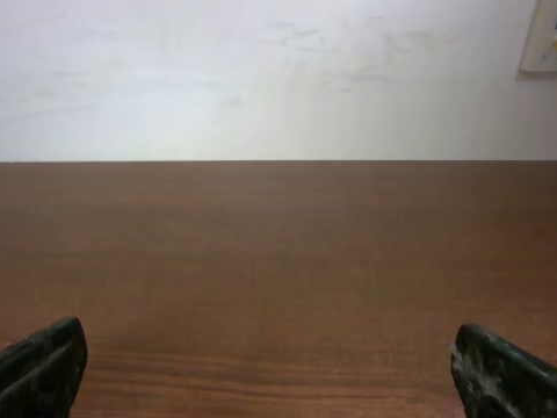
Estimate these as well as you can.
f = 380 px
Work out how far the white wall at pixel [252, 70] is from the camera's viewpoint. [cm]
55.8
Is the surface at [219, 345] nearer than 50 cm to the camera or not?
yes
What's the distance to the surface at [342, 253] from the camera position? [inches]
16.0
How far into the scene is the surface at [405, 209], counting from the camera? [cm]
48.7
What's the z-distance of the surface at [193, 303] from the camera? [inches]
13.6
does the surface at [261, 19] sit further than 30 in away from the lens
no
